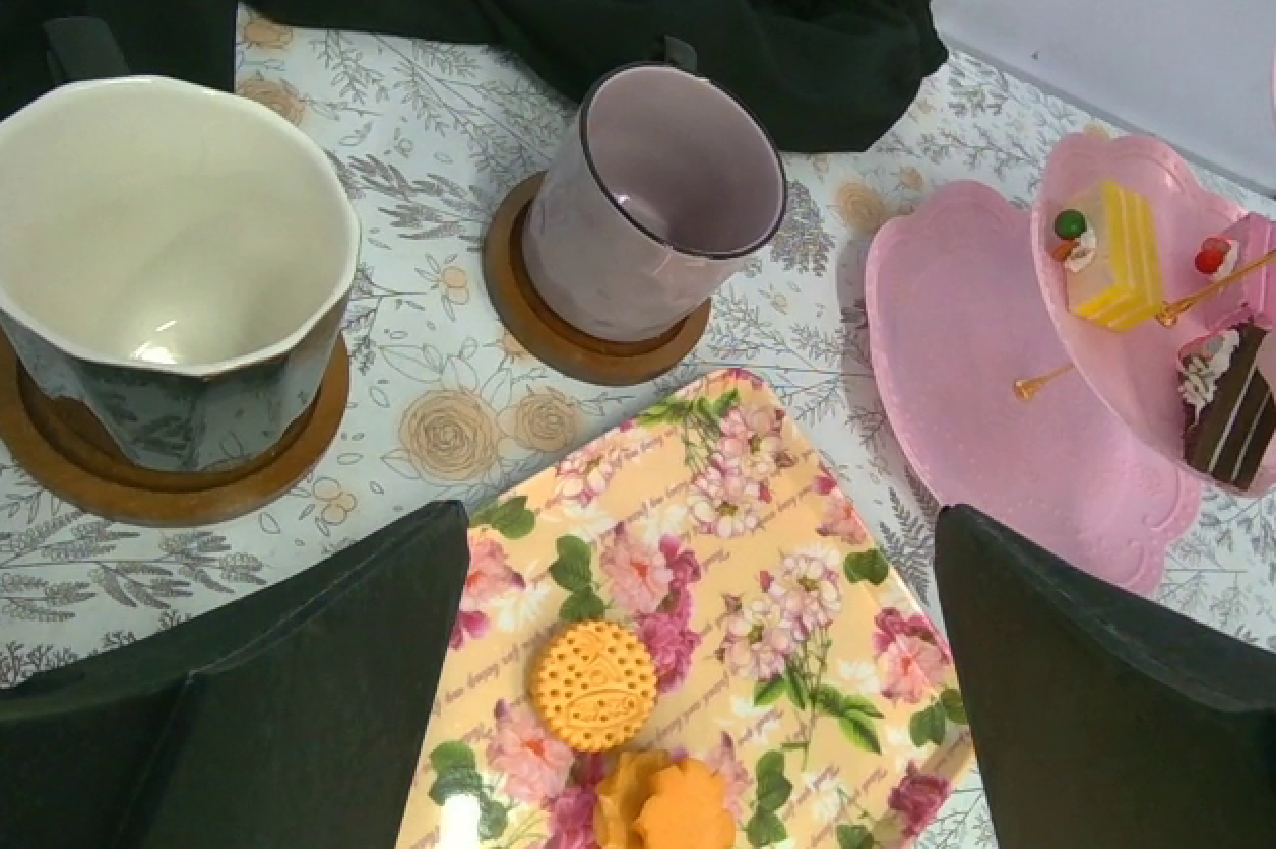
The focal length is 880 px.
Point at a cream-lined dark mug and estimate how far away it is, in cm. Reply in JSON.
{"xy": [157, 218], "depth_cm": 25.9}
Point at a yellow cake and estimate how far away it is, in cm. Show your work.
Location: (1114, 289)
Opposite edges: (1108, 181), (1117, 329)
Size in pixels = sqrt((1117 - 1108)**2 + (329 - 181)**2) = 148 px
Real size ~ 7.2 cm
Distance from the camera = focal length * real size / size in pixels = 880 * 7.2 / 148 = 42.8 cm
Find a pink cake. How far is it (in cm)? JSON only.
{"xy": [1258, 299], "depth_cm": 42.8}
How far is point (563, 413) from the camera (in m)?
0.377
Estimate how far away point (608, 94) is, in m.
0.334
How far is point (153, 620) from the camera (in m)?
0.279
